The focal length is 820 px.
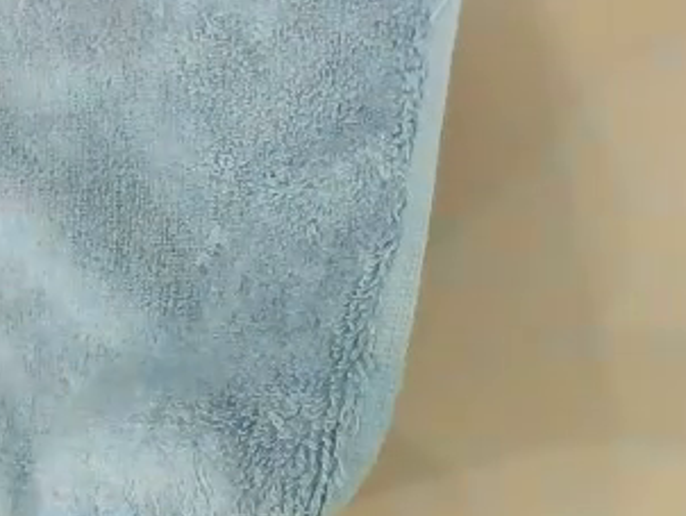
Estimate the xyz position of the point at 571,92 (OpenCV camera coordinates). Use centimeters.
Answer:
(5.8, -4.3, 20.2)

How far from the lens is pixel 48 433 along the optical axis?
208 millimetres

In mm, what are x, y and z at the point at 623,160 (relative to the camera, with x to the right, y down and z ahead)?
(72, -26, 205)

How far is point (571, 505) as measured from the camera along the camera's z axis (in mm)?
222

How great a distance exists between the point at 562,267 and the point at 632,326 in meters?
0.03

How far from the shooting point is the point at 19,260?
0.662ft

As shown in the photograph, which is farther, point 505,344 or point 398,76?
point 505,344

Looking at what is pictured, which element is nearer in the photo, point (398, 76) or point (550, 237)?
point (398, 76)

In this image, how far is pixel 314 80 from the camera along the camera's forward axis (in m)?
0.19

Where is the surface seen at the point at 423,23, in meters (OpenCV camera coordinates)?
(0.019, -0.054, 0.186)

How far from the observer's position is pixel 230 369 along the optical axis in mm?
201

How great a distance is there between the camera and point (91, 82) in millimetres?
194

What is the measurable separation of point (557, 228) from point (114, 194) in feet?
0.37

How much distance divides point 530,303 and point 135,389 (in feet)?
0.34

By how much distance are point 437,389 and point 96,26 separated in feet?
0.42

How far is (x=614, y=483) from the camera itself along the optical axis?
0.723 ft

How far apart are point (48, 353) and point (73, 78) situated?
7.2 cm

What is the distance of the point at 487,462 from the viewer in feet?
0.72

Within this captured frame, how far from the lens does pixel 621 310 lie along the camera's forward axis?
21.2 cm

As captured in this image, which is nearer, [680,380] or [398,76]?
[398,76]

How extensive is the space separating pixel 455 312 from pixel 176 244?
0.07 metres
